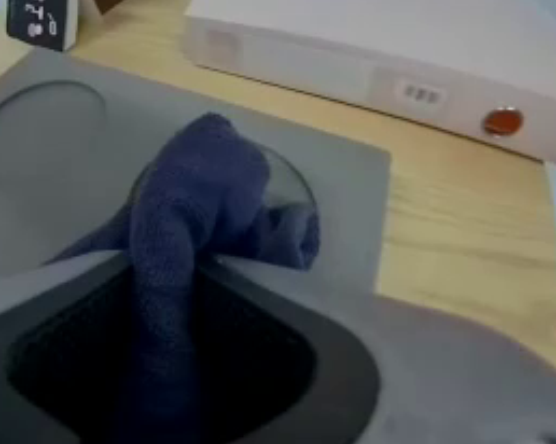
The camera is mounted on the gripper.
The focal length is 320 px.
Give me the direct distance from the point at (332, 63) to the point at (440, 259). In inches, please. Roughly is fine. 5 in
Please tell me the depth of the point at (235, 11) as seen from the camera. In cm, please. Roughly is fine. 19 cm
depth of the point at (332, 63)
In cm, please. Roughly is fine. 21 cm
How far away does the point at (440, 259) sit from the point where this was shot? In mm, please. 203 mm
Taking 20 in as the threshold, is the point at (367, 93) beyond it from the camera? no
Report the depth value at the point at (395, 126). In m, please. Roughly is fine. 0.24 m
